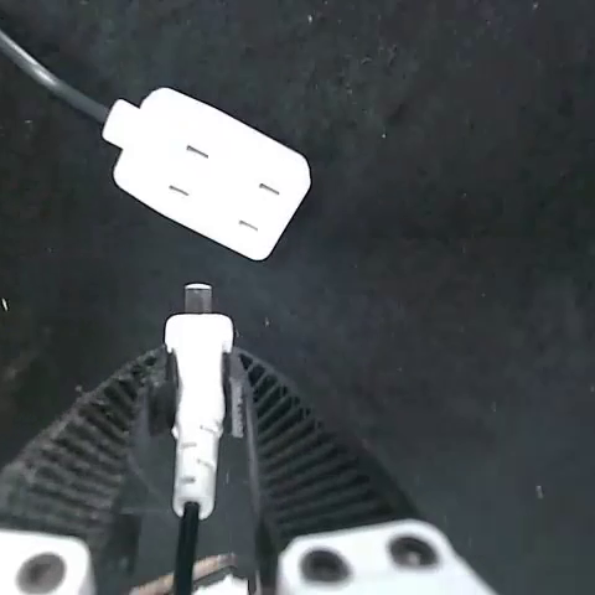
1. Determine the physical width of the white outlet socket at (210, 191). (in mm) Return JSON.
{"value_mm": 32}
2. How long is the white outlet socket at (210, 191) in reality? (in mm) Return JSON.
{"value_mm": 57}
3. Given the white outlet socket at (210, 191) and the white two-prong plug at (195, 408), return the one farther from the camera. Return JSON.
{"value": "white outlet socket"}
